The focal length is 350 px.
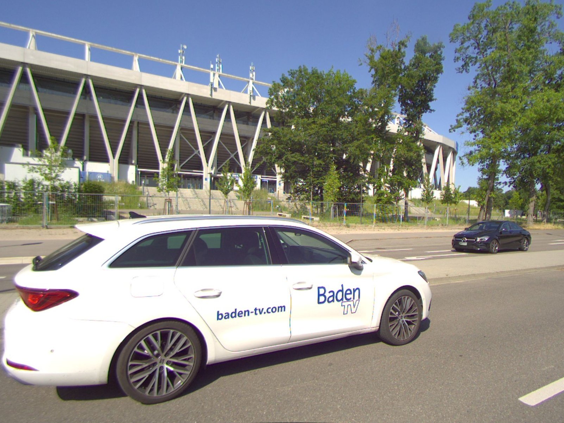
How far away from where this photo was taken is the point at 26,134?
66.8 metres

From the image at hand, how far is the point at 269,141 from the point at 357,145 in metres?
11.0

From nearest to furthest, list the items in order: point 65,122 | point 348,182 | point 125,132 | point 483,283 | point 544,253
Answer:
point 483,283
point 544,253
point 348,182
point 65,122
point 125,132

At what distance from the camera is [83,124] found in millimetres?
64361

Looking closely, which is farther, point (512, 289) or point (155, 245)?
point (512, 289)

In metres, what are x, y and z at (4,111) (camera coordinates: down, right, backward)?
(-14.13, -40.71, -52.71)

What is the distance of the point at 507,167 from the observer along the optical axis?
3940cm

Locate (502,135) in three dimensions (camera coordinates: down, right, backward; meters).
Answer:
(-6.45, 19.39, -29.78)

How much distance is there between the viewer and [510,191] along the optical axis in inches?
2669

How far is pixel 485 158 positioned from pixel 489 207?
5.11 meters

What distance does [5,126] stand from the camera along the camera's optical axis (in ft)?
210

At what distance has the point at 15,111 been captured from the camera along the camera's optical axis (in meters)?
62.0

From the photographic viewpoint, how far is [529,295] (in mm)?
6358

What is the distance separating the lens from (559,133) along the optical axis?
36.9 metres

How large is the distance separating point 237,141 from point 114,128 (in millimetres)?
24283

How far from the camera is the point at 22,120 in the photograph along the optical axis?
63.8 m

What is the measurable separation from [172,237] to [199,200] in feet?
181

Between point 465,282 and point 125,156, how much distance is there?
8119 cm

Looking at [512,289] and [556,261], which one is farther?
[556,261]

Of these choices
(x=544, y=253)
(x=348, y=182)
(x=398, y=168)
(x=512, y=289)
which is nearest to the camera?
(x=512, y=289)

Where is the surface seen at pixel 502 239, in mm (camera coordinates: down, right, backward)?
(1232, 10037, -15366)

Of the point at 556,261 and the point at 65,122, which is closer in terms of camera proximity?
the point at 556,261

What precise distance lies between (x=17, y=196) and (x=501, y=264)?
28546mm
